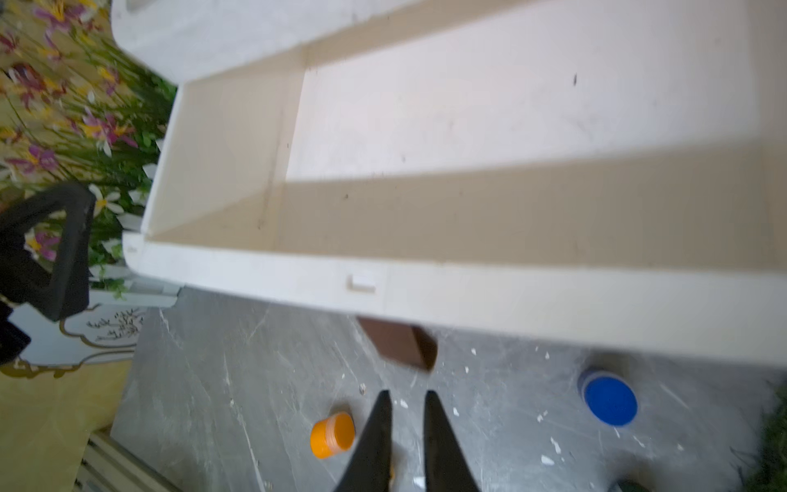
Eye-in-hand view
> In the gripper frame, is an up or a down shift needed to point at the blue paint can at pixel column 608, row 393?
down
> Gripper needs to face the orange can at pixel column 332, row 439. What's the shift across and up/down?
6.9 cm to the left; 19.5 cm down
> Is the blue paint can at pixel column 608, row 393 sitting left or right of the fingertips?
right
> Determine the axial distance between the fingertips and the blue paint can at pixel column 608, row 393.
7.5 cm
